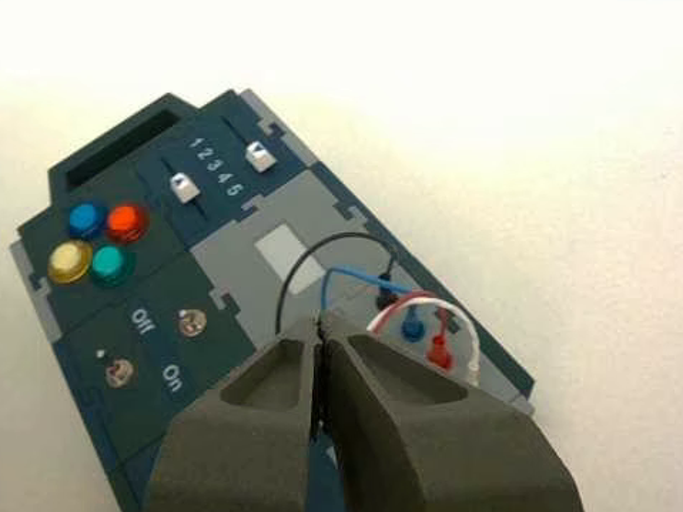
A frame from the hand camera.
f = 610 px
### Can you measure the spot at (30, 265) to the top switch at (190, 324)? (Unit: mm) Number only.
141

### What's the camera's distance to the top switch at (190, 324)? (Unit: mm) Number only.
372

### Tell me how far it is between the spot at (213, 62) and the spot at (397, 251). (Unit: mm) Number only.
357

